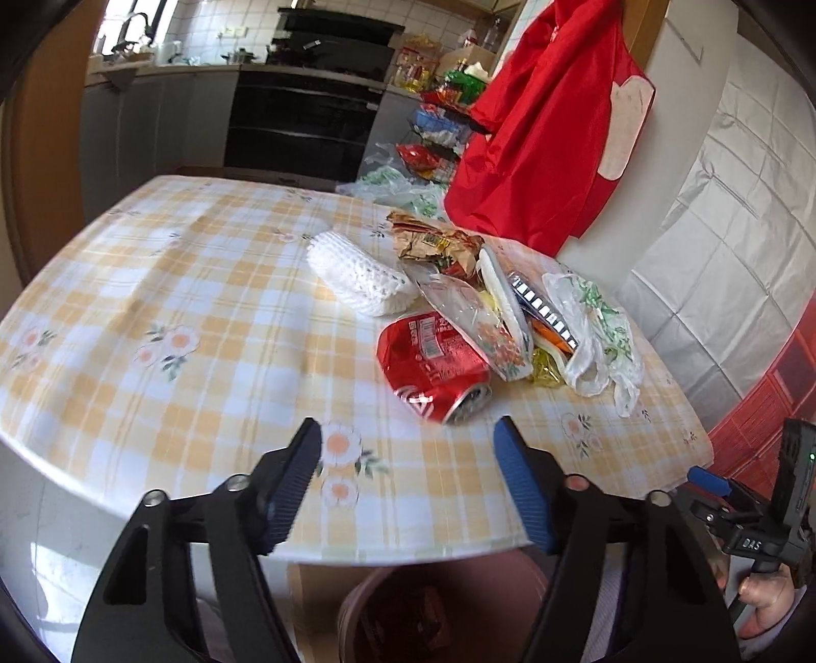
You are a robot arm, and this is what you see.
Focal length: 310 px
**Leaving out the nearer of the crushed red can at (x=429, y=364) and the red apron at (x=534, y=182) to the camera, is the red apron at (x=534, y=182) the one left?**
Yes

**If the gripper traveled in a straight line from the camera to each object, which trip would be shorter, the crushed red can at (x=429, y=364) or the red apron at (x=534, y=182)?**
The crushed red can

